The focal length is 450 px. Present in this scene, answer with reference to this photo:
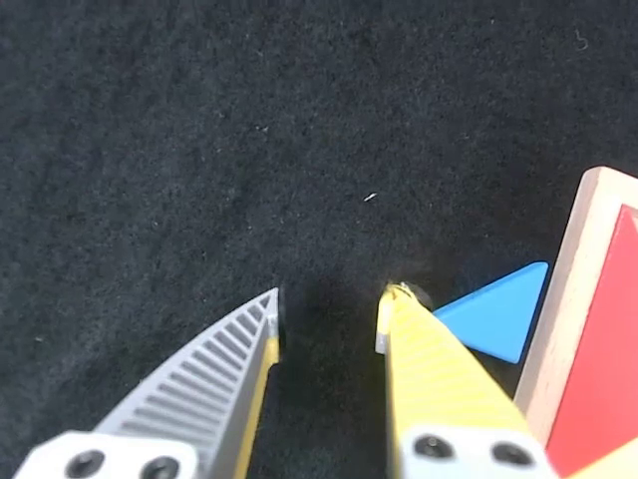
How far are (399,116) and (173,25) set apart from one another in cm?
7.7

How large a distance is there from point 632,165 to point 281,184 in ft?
0.393

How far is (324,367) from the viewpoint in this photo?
14.2 cm

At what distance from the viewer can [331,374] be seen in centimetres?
14.2

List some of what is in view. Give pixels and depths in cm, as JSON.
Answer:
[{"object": "counter", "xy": [200, 150], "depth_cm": 14.2}]

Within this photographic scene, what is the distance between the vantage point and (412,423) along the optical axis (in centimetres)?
7.6

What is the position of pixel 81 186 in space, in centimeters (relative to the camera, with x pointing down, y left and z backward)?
(-1.4, 6.9, -13.8)

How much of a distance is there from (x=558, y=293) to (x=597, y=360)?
0.079 feet

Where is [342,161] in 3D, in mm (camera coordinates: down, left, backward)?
(-23, -11, -146)

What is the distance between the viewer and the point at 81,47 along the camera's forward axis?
140mm

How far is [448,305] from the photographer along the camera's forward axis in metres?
0.145

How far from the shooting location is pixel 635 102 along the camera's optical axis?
0.157 metres

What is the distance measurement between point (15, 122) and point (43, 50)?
0.024 metres

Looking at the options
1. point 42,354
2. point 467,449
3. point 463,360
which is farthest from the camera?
point 42,354

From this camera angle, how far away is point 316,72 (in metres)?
0.147

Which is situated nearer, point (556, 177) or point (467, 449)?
point (467, 449)

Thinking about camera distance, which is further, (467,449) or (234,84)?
(234,84)

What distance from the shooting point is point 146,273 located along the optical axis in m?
0.138
